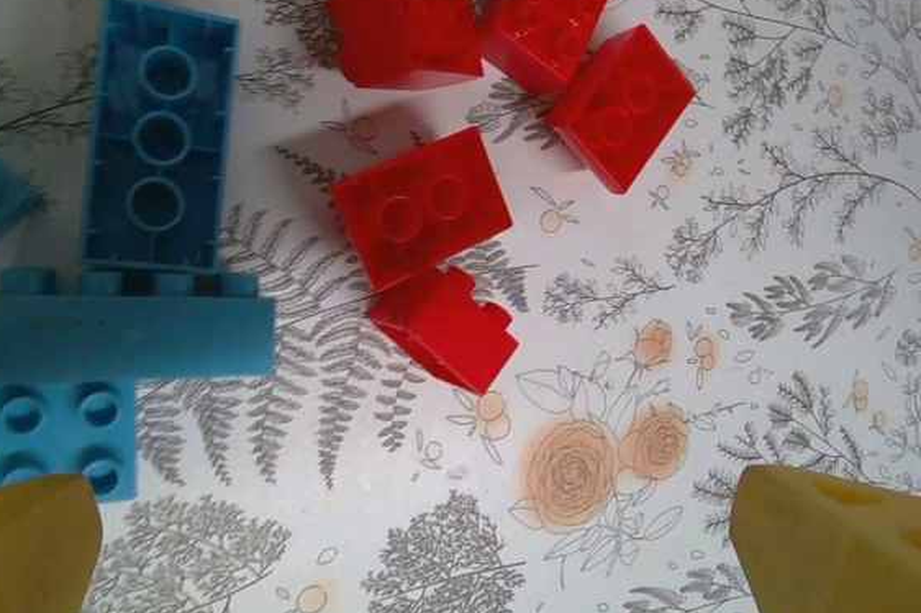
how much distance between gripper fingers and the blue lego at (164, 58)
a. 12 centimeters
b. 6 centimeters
a
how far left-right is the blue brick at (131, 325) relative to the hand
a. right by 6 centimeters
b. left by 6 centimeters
b
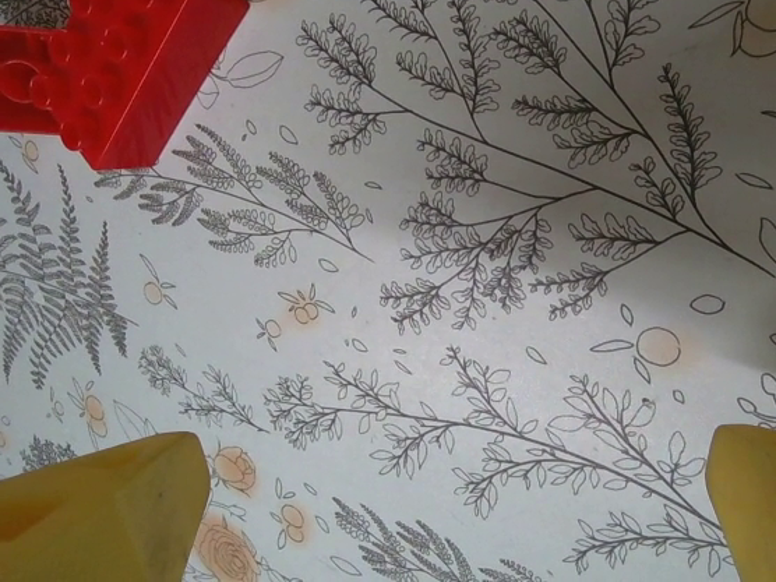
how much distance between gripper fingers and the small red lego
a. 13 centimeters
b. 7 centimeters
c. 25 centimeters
a
